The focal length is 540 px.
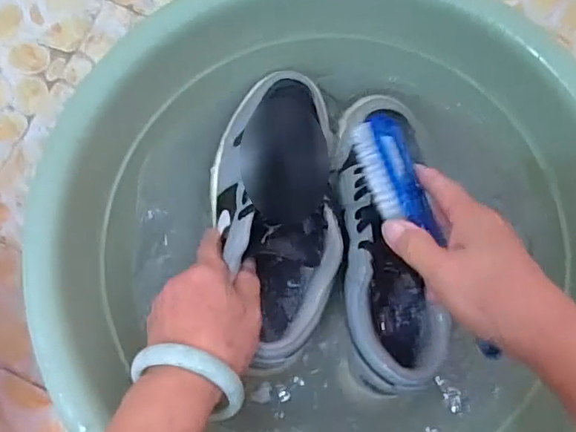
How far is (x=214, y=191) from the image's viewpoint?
1.602 feet

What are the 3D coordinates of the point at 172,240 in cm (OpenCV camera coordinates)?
(-10.6, 2.3, 49.5)

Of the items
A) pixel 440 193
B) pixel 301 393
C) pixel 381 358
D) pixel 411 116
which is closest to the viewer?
pixel 440 193

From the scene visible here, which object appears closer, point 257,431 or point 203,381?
point 203,381

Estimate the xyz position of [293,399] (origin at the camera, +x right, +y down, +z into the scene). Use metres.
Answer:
(0.005, 0.155, 0.457)

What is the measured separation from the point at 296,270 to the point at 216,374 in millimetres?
146

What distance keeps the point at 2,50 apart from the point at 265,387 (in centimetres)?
46.6

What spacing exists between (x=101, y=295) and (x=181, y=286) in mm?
93

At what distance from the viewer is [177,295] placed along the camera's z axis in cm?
37.6

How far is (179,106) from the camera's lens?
19.98 inches

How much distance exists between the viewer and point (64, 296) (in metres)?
0.396

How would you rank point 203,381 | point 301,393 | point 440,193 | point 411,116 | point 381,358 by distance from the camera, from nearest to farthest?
point 203,381 < point 440,193 < point 381,358 < point 301,393 < point 411,116

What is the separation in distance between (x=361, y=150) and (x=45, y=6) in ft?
1.434

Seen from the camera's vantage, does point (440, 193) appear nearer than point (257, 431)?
Yes

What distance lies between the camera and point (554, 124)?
0.431 metres

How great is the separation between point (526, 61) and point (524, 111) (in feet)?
0.140

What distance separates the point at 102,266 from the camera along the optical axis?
1.451ft

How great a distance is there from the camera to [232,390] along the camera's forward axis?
347 millimetres

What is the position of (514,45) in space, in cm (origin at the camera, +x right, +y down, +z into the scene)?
(17.7, -13.3, 42.3)

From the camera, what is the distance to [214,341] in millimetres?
350

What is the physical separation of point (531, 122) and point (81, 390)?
1.334 feet

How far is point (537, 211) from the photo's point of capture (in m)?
0.466

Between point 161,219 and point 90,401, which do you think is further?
point 161,219
